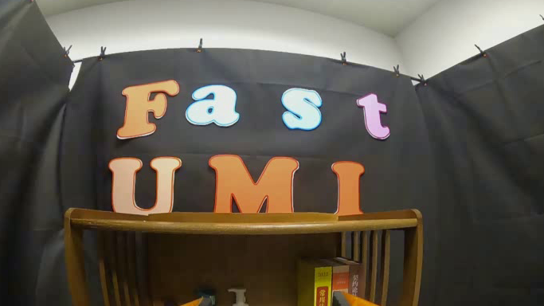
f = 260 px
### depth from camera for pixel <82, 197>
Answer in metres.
About 0.884 m from the camera.

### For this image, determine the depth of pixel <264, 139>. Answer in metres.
Somewhere near 1.110 m.

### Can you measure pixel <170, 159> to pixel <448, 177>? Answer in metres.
Looks like 1.435 m.

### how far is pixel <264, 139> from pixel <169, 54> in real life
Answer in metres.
Somewhere around 0.744 m.

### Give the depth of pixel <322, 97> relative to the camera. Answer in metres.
Depth: 1.268 m.

